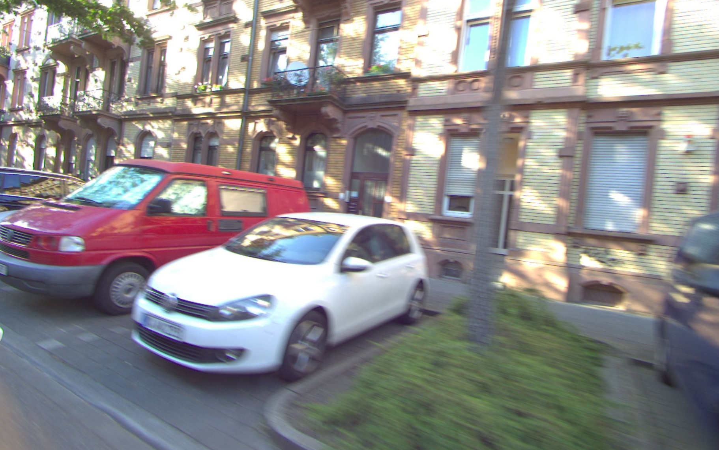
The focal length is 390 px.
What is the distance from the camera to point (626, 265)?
8.23 metres

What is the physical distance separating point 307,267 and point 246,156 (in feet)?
37.9

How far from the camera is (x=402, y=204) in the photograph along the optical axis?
426 inches

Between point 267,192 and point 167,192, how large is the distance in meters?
1.89

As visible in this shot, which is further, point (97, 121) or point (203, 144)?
point (97, 121)

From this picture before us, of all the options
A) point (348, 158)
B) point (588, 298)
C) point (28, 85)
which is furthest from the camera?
point (28, 85)

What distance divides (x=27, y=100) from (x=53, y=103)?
2.91 meters

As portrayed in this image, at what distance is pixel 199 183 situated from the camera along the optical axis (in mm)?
5712

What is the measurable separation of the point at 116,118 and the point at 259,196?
1569cm

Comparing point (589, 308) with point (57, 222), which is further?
point (589, 308)

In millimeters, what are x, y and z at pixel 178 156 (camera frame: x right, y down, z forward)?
(-7383, -2699, 16146)

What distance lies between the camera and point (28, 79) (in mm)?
24220

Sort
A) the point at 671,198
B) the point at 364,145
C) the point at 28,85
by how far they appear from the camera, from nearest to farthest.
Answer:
the point at 671,198
the point at 364,145
the point at 28,85

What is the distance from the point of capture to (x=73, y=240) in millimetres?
4385

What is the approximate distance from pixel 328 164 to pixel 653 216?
855 centimetres

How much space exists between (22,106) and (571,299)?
31113 mm

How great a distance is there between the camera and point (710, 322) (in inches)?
109

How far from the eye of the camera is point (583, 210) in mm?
8735

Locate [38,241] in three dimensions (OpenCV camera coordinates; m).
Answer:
(-3.53, 0.18, 4.36)

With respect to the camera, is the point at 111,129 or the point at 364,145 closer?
the point at 364,145

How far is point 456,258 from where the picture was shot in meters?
9.80

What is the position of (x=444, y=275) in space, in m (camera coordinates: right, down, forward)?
(2.25, 1.29, 10.19)

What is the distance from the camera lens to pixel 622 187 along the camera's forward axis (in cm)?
851
